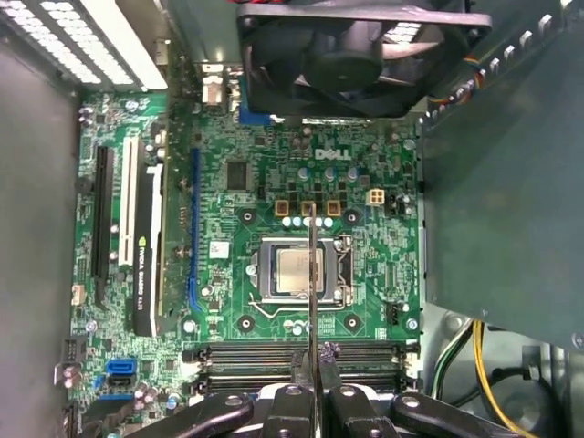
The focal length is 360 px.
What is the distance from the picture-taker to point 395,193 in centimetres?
26.8

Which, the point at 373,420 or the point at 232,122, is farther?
the point at 232,122

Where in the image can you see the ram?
[311, 273]

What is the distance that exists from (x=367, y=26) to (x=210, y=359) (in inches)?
8.50

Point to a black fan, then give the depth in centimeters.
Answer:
[357, 54], 15.4 centimeters

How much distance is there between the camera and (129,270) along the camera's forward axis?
25.1 cm

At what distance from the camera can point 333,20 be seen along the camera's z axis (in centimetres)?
12.6

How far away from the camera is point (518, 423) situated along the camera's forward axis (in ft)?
0.888

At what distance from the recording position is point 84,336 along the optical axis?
24.2cm

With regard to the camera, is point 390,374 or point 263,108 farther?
point 390,374

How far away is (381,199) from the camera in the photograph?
10.11 inches

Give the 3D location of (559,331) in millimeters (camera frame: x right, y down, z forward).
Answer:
(109, 44, 145)

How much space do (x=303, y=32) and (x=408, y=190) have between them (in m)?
0.154

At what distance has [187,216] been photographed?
0.229 meters

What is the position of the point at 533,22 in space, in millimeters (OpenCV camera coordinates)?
(109, -91, 160)

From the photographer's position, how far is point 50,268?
0.751 feet

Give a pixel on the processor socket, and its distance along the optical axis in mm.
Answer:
(291, 271), 252 mm

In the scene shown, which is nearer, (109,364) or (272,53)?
(272,53)

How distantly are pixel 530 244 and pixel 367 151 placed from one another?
133 mm

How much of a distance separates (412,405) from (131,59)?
0.230m
